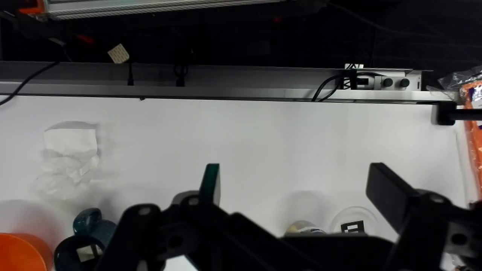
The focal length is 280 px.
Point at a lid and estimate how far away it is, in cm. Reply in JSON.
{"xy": [353, 223], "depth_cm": 64.2}
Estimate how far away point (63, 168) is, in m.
0.596
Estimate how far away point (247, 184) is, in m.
0.623
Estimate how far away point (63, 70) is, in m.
0.689
